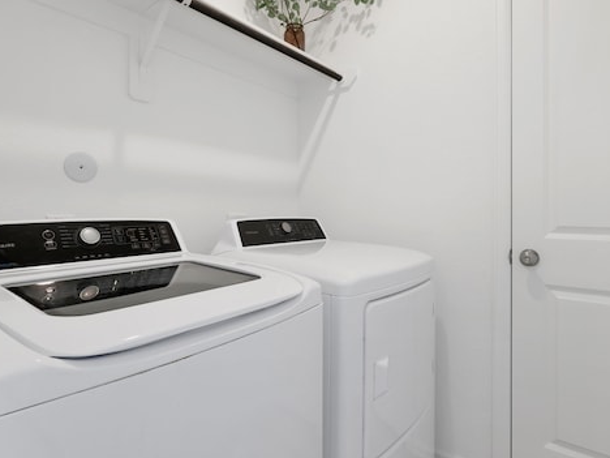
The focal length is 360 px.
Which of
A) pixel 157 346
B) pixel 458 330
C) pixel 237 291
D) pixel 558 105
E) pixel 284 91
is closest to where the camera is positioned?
pixel 157 346

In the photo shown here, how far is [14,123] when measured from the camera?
110cm

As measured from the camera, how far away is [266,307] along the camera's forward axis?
2.42 ft

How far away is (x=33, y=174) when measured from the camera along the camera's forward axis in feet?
3.75

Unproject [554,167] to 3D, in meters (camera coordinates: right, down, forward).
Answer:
(0.95, -0.23, 1.34)

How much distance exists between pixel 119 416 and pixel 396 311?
31.8 inches

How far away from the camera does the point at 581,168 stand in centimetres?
128

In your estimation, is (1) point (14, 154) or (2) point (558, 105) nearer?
(1) point (14, 154)

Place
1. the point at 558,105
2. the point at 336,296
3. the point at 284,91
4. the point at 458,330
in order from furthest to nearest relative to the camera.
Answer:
the point at 284,91
the point at 458,330
the point at 558,105
the point at 336,296

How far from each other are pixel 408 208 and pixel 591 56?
0.87 m

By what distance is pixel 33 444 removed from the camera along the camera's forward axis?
453mm

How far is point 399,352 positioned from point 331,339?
293 mm

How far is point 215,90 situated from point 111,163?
59cm

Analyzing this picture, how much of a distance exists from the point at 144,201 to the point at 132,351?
0.98 meters

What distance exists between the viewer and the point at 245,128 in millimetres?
1796

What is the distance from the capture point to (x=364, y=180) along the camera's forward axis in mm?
1835

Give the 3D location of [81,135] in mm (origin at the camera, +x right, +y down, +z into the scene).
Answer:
(-755, -320, 1238)

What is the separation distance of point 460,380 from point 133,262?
4.55ft

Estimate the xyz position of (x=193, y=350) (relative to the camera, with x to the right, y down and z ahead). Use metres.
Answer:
(-0.18, 0.20, 0.61)

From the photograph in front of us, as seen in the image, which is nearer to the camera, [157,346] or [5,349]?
[5,349]

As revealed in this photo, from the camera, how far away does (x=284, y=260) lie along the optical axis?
1157 millimetres

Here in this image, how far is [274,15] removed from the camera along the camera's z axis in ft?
5.89
